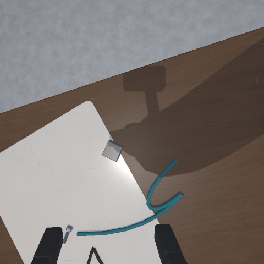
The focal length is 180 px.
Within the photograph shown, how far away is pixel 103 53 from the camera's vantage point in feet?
4.068

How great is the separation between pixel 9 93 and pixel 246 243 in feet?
5.040

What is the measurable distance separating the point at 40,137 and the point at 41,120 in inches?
1.20

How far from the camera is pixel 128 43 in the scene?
1232 mm

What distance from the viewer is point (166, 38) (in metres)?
1.220

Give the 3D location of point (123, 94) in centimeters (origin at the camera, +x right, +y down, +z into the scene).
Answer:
(-1.4, -6.4, 30.4)

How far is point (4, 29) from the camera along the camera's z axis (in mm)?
1275

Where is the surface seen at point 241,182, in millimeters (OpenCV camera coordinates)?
(170, 80, 295)

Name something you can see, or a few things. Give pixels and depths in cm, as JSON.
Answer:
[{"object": "bolt", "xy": [68, 231], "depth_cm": 29.7}, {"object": "block", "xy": [112, 151], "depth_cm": 27.8}]

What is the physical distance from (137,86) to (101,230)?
25.2 cm

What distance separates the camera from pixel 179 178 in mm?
300

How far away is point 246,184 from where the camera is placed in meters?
0.295

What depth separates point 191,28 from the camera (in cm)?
121.2

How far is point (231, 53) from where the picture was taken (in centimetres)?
29.6

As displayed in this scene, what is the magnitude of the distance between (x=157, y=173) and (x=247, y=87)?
19.5 centimetres
